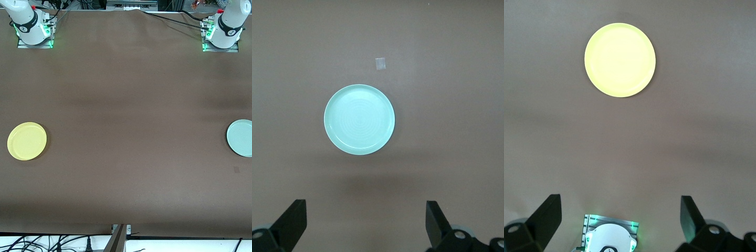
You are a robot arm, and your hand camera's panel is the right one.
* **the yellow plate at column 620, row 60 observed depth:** 541 millimetres
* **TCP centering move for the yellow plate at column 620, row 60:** Left 29 millimetres, then up 192 millimetres
